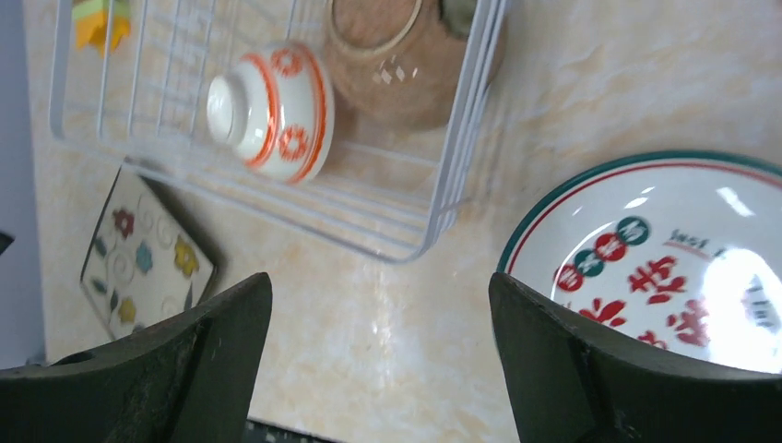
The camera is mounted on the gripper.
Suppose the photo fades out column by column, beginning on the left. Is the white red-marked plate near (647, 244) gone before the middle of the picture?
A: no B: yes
A
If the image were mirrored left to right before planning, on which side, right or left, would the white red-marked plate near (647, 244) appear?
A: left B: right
A
